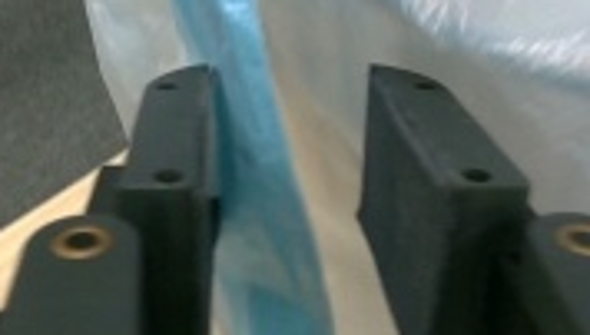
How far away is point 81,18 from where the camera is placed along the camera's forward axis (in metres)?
1.365

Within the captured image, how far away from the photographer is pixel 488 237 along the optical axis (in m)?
0.080

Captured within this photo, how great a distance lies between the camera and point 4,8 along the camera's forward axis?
4.578 feet

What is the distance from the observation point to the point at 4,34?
1.354 metres
